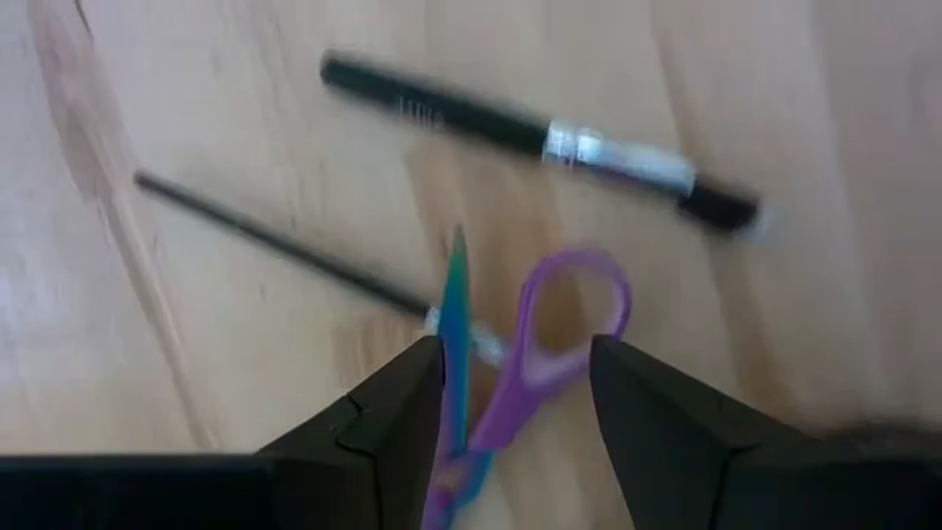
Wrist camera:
Relative to the jaws, the side-to-side position of the purple-handled scissors at (548,331) is 1.3 cm right.
Lining up the fingers on the thin dark-handled paintbrush at (280,242) means moving them 7.2 cm left and 1.2 cm up.
Right now, the silver ferrule at (618,158) is 6.8 cm from the gripper tips.
The thin dark-handled paintbrush at (280,242) sits 15.2 cm from the camera.
The axial distance from the jaws to the purple-handled scissors at (548,331) is 4.1 cm.
